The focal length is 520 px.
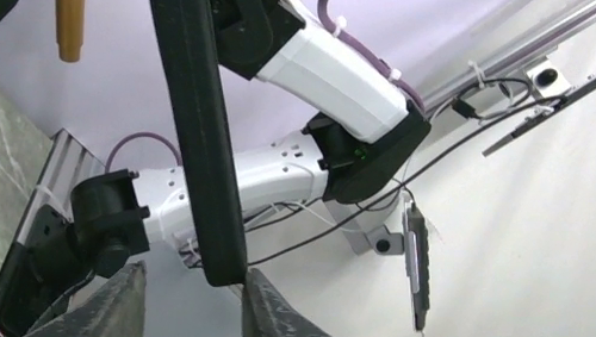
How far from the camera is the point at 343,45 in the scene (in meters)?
0.438

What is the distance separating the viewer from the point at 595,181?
124.3 cm

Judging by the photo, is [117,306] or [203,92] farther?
[203,92]

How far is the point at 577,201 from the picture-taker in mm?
1269

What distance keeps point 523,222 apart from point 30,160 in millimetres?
1082

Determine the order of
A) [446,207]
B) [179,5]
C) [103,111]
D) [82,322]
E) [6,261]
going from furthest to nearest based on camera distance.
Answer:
[446,207], [103,111], [6,261], [179,5], [82,322]

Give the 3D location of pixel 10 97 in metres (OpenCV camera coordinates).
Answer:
(-0.412, -0.105, 0.694)

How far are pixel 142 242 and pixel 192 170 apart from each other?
1.249ft

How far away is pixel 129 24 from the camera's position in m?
0.691

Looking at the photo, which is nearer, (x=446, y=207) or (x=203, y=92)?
(x=203, y=92)

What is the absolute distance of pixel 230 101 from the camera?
76.9 cm

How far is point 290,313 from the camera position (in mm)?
105

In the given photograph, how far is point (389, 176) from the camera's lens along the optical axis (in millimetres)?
549

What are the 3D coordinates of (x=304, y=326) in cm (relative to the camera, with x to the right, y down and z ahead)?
(0.1, 3.0, 9.7)

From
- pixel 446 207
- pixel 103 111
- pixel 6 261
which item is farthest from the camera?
pixel 446 207

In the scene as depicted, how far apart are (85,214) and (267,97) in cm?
37.6

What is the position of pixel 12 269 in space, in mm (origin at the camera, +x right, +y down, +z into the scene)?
(-294, 103, 485)

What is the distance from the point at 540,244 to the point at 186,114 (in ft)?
4.467

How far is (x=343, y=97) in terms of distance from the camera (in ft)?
1.508

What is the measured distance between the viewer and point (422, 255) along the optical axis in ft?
2.288

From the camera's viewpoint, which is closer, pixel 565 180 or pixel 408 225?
pixel 408 225

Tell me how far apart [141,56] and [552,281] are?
1211 millimetres

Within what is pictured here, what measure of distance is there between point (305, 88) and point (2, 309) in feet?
1.133
